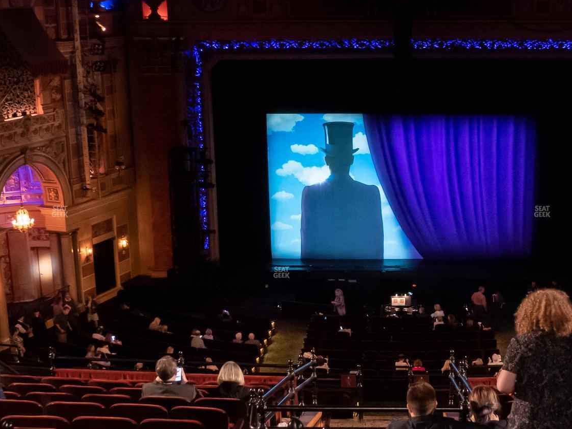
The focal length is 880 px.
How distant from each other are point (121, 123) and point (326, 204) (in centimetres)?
586

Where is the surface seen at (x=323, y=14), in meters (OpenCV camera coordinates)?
(0.98, -5.13, 22.75)

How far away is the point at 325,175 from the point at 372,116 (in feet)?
6.87

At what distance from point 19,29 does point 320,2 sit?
724cm

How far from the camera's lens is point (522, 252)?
24.4 m

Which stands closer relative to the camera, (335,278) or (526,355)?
(526,355)

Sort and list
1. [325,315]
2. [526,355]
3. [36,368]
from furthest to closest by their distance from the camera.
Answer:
[325,315]
[36,368]
[526,355]

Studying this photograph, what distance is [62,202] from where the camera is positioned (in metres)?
22.1

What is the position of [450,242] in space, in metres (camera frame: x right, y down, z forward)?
(4.68, 0.79, 24.73)

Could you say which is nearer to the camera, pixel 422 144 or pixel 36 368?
pixel 36 368

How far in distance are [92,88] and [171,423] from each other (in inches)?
646

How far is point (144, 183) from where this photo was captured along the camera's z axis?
24602 millimetres

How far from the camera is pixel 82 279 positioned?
22.8 m

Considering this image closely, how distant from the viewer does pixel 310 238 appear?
81.9ft

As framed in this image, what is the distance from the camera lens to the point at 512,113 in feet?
76.3

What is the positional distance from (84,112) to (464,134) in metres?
9.93

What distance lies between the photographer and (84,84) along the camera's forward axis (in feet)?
73.1

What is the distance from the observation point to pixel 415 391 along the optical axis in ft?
19.3

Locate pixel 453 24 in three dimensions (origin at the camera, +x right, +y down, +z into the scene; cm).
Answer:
(430, -489, 2230)

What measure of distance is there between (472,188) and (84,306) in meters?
10.7

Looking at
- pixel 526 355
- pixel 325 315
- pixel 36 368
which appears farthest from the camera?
pixel 325 315

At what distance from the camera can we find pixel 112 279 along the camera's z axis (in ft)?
79.3

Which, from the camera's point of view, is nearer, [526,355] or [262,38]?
[526,355]
